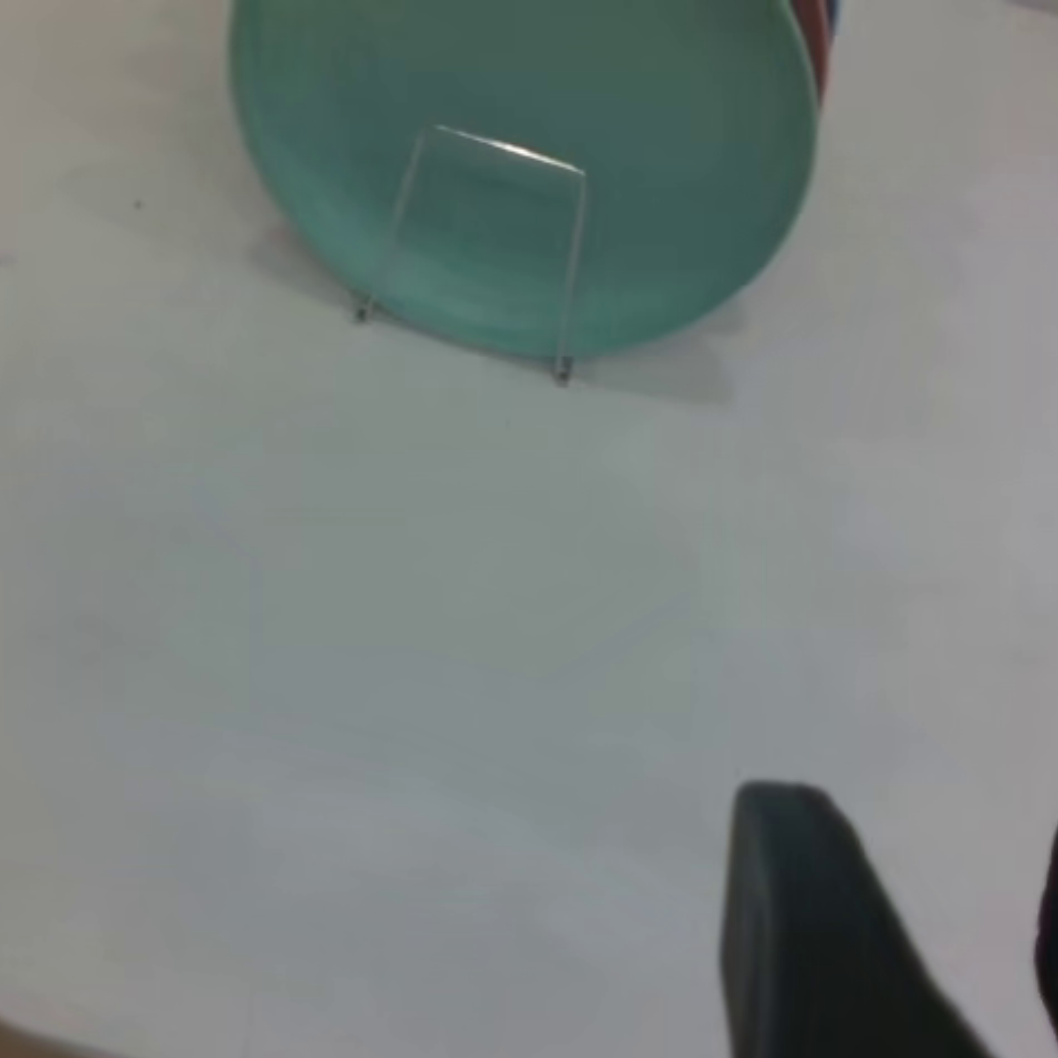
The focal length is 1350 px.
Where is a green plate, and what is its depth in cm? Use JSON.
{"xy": [633, 134], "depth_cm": 51.0}
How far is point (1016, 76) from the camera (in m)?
0.66
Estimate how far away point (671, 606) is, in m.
0.49
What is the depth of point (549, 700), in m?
0.47
